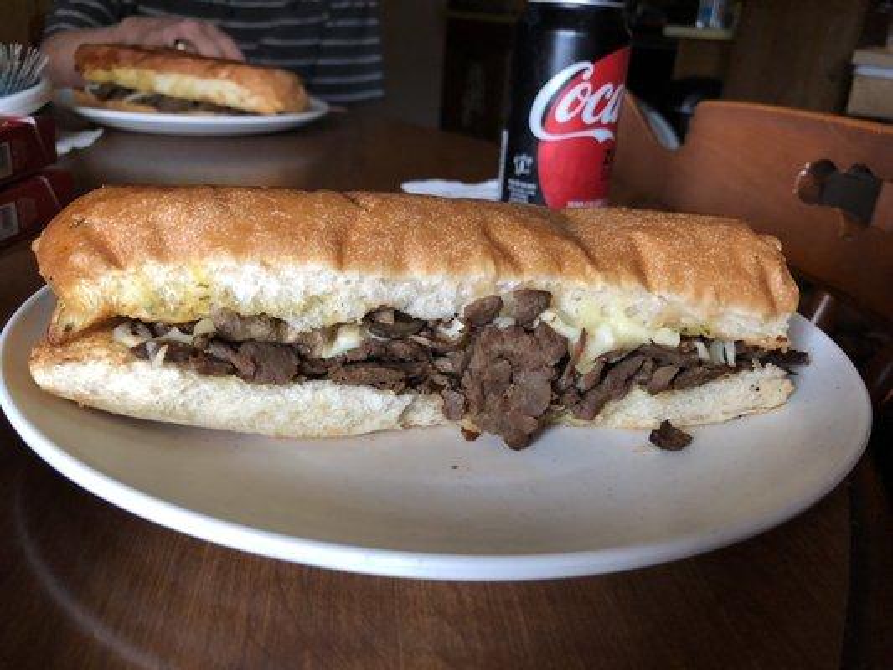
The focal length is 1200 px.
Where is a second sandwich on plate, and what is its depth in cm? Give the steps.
Pixel: (181, 82)
Opposite edges: (77, 69), (307, 96)
Apparent span = √((307 - 77)² + (96 - 69)²) = 232 px
Physical span ≈ 25.2 cm
Distance = focal length × physical span / apparent span = 1200 × 25.2 / 232 = 130.3 cm
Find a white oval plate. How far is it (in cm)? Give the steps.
Pixel: (193, 119)
Opposite edges: (56, 99), (327, 113)
Apparent span = √((327 - 56)² + (113 - 99)²) = 271 px
Physical span ≈ 27.7 cm
Distance = focal length × physical span / apparent span = 1200 × 27.7 / 271 = 122.7 cm
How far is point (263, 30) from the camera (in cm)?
180.3
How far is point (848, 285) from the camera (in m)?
0.854
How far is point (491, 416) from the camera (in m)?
0.700
